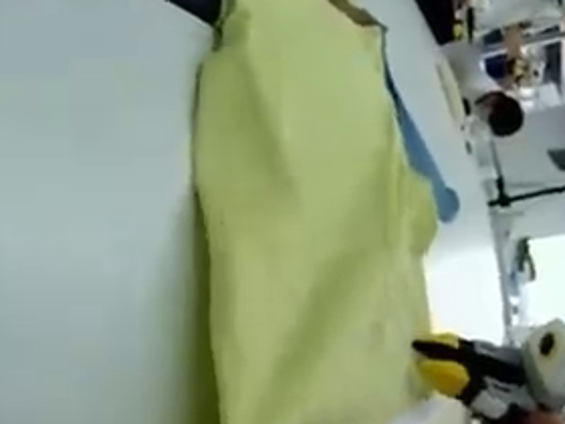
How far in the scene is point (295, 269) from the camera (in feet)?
0.654

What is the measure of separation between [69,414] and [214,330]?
2.39 inches

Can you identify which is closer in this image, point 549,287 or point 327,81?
point 327,81

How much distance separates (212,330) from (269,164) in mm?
84

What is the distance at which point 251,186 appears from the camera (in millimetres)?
186

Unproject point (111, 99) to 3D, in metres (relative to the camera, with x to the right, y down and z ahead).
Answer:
(-0.058, -0.041, 0.138)

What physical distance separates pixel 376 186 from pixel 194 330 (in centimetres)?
21.8

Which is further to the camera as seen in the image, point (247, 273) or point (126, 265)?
point (247, 273)

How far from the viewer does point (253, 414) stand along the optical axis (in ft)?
0.483

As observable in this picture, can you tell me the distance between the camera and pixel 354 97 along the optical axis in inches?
13.19

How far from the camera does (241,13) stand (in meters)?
0.212

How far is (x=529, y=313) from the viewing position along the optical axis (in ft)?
16.129

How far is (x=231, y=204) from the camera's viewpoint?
6.84 inches

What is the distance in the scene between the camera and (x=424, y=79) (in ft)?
2.745

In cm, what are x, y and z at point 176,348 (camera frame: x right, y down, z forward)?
(-3.6, 4.7, 13.9)

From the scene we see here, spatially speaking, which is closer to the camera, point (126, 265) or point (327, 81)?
point (126, 265)

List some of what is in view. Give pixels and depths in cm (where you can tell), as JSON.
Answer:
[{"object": "yellow garment", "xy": [313, 233], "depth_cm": 22.2}, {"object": "blue strip", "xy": [418, 162]}]

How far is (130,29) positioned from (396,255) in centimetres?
26.5
